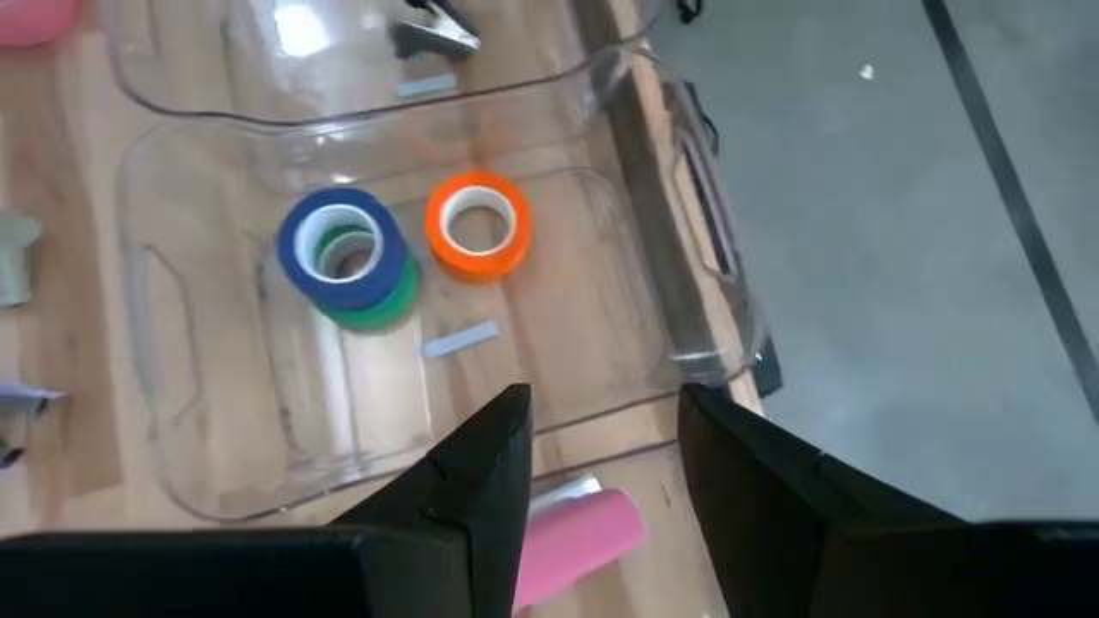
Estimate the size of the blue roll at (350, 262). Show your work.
True size ≈ 6.4 cm
Edges: (307, 198), (377, 303)
Size in the image = √((377 − 307)² + (303 − 198)²) = 126 px
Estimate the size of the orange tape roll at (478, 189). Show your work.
True size ≈ 6.6 cm
Edges: (479, 170), (479, 282)
Size in the image = 282 − 170 = 112 px
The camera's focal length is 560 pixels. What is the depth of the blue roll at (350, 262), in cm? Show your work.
Depth = focal length × true size / size in the image = 560 × 6.4 / 126 = 28.4 cm
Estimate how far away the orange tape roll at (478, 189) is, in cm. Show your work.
Depth = focal length × true size / size in the image = 560 × 6.6 / 112 = 33.0 cm
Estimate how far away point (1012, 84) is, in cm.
145.6
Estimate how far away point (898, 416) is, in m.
1.219
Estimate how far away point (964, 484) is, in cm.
120.0
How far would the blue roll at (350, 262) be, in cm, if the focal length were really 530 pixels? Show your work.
Depth = focal length × true size / size in the image = 530 × 6.4 / 126 = 26.9 cm
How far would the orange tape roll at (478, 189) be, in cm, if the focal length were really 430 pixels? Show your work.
Depth = focal length × true size / size in the image = 430 × 6.6 / 112 = 25.3 cm
